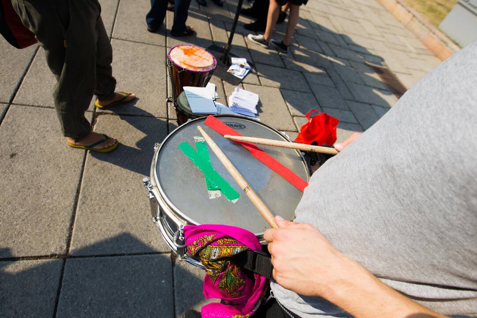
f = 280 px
The width across the snare drum @ (192,188) works out to 37.7 centimeters.
The distance between the camera and the drum hoop @ (163,194) comes out to 66.0 centimeters.
Side to side, the width of the drum hoop @ (163,194) is about 35.0 centimeters.
The true width of the drumstick @ (284,144) is 1.6 centimeters.
The snare drum @ (192,188) appears at a camera distance of 69.2 centimeters.
